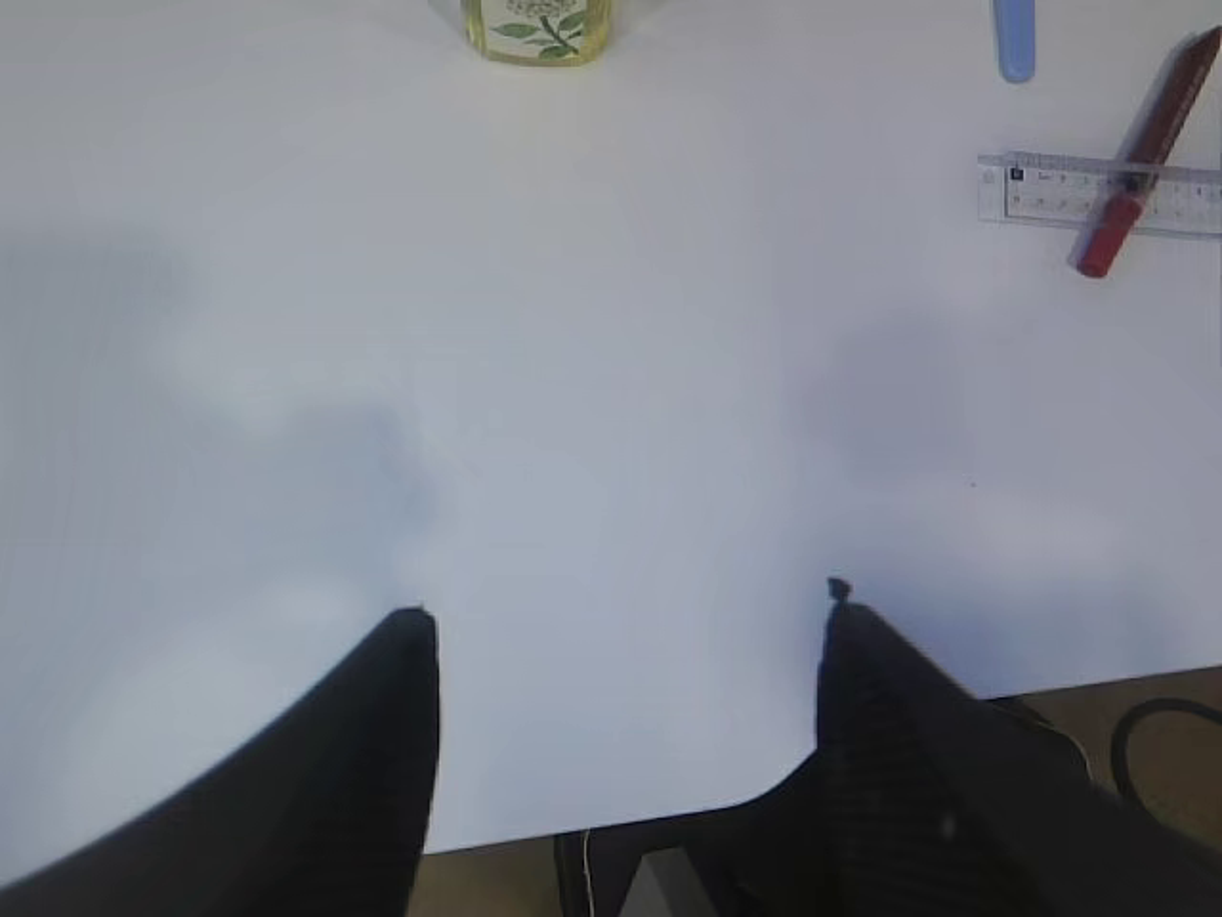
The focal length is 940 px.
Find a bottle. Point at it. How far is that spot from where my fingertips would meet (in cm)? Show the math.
Where the fingertips would meet: at (630, 675), depth ≈ 12.0 cm
Bottle: at (541, 33), depth ≈ 37.0 cm
Ahead = object depth - fingertip depth = 37.0 - 12.0 = 25.0 cm
Right of the fingertips ≈ -3.0 cm
Down from the fingertips ≈ -18.6 cm
Total distance = sqrt(ahead^2 + right^2 + down^2) = sqrt(25.0^2 + (-3.0)^2 + (-18.6)^2) = 31.3 cm
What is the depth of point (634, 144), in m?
0.392
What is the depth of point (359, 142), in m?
0.381
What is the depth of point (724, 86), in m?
0.400
